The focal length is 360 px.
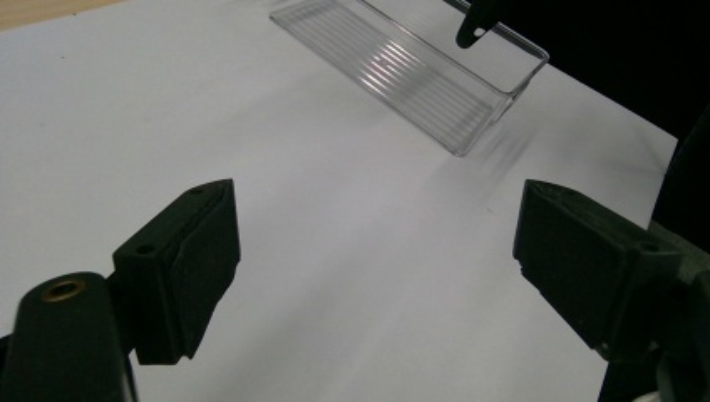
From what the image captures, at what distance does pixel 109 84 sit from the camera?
0.924 ft

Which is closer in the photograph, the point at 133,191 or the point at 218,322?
the point at 218,322

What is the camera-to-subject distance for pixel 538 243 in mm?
93

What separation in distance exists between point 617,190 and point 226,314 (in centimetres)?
36.5

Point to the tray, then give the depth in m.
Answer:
(419, 76), 0.381 m

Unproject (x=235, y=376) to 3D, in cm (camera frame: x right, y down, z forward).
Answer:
(-6.3, 9.2, 19.0)

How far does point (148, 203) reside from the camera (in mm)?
234

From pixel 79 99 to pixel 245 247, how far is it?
0.568 feet

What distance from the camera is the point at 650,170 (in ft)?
1.247

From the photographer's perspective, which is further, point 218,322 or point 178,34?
point 178,34

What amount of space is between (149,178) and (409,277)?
18.8cm

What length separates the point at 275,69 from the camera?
0.337 meters

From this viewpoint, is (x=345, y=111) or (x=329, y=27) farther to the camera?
(x=329, y=27)

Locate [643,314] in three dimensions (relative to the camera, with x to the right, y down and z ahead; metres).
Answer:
(0.056, 0.022, 0.070)

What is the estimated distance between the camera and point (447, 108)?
1.182 ft

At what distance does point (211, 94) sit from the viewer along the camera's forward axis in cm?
30.1

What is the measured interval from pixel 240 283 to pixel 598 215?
0.625 ft

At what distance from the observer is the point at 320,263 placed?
23.8 cm
